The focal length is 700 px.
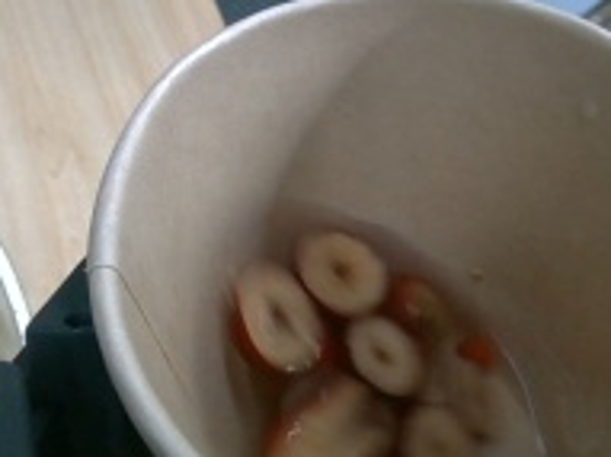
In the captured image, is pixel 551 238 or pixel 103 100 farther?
pixel 103 100

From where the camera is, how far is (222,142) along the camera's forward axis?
9.5cm

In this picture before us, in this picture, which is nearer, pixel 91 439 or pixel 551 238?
pixel 91 439

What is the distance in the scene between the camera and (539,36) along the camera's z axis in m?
0.092

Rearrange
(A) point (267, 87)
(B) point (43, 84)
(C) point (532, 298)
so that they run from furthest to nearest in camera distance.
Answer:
1. (B) point (43, 84)
2. (C) point (532, 298)
3. (A) point (267, 87)

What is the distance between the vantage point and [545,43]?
0.092 metres

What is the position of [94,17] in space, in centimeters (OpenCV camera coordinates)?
(-14.2, -14.3, 47.2)

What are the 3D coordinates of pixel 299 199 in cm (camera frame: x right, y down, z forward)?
(-0.1, -0.5, 12.1)

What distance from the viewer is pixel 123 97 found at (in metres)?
0.455

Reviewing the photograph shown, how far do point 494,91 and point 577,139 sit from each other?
0.015 metres

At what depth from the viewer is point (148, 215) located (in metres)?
0.083

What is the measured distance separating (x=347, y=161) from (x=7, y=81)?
1.123 ft

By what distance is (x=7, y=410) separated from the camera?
6.5 cm

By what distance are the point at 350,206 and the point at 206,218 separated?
0.038 meters

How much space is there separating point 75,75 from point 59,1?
0.060m

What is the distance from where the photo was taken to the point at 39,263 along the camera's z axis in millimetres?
363

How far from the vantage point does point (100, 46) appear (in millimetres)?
463
